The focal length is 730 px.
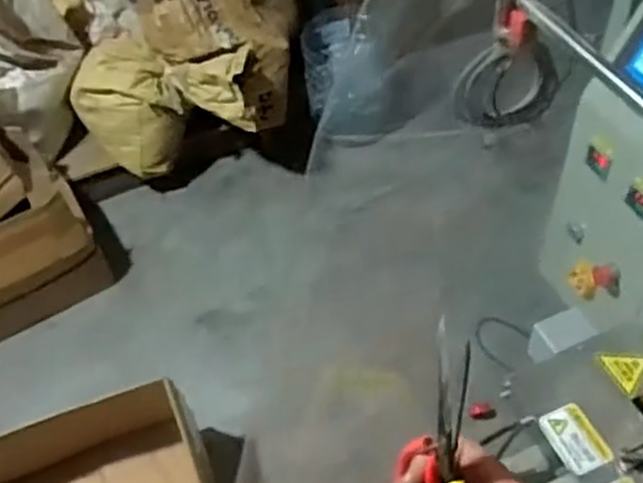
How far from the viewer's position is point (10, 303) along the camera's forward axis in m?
1.55

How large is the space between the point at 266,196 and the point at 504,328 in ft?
2.18

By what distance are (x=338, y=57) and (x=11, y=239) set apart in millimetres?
878

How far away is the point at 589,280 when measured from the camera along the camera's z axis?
1.32 meters

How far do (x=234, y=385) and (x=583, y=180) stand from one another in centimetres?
84.2

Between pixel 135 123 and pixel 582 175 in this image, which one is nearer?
pixel 582 175

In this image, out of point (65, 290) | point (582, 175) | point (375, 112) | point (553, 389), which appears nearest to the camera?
point (553, 389)

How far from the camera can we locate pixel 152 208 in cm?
188.2

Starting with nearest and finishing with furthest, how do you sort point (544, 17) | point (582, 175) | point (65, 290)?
point (544, 17) → point (582, 175) → point (65, 290)

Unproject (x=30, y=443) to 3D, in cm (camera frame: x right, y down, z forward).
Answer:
(-50.4, 34.9, 124.0)

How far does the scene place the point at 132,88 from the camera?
1690 mm

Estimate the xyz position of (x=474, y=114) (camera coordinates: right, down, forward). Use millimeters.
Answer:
(134, -111, 646)

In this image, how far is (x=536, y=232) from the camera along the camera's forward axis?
5.689 ft

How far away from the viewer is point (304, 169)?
1863 millimetres

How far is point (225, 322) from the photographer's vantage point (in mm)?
1653

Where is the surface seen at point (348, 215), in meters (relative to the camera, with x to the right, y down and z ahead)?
(0.064, -0.062, 1.758)

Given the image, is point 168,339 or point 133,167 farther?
point 133,167

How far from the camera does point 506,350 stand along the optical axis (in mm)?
1589

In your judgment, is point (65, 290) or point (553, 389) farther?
point (65, 290)

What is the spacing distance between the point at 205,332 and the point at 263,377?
0.17m

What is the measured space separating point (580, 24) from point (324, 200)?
2.692 ft

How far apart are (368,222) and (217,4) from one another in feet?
2.09

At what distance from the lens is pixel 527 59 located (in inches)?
24.91
